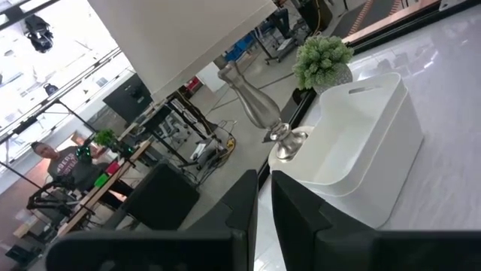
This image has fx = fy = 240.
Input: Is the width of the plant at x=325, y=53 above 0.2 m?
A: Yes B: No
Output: B: No
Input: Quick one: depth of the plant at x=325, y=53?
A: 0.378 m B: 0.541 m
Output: B: 0.541 m
